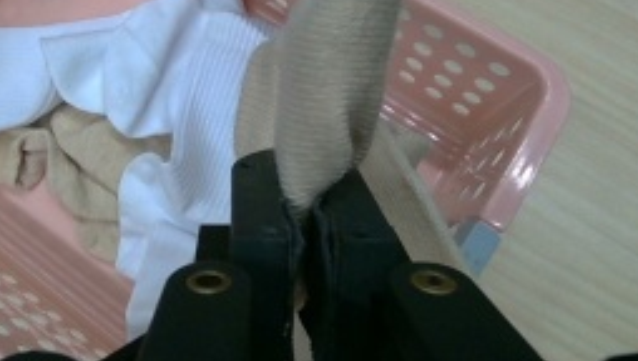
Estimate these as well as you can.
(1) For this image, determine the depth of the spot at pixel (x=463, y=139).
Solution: About 28.6 centimetres
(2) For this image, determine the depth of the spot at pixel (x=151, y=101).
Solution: About 25.8 centimetres
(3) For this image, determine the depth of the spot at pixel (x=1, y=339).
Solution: About 19.6 centimetres
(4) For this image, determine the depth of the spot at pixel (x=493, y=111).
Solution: About 25.5 centimetres
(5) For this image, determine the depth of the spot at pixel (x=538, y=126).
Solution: About 21.1 centimetres
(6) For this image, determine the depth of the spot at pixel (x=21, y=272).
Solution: About 26.5 centimetres
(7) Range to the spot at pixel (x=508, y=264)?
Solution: About 28.6 centimetres
